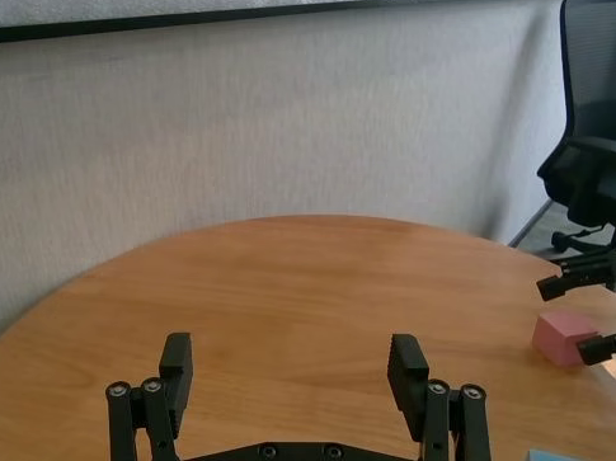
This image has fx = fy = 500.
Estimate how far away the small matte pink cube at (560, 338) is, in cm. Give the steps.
Physical size: about 4.3 cm
Edges: (550, 359), (575, 312)
Apparent size = sqrt((575 - 550)^2 + (359 - 312)^2) = 53 px
Distance = focal length * physical size / apparent size = 500 * 4.3 / 53 = 40.6 cm
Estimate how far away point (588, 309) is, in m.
0.452
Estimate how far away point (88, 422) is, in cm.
35.0
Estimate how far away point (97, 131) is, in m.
0.500
